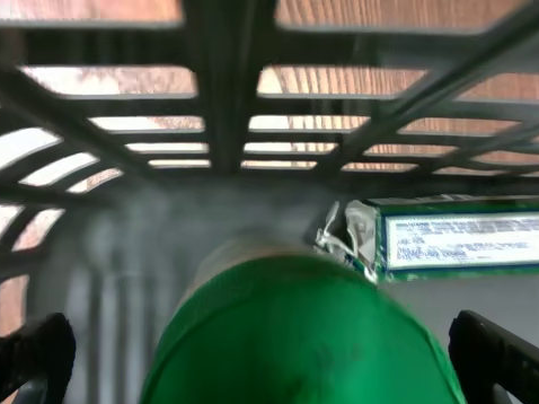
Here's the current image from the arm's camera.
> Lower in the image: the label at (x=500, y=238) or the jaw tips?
the jaw tips
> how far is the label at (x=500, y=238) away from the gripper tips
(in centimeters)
approximately 9.0 centimeters
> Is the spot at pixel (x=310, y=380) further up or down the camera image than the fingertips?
down
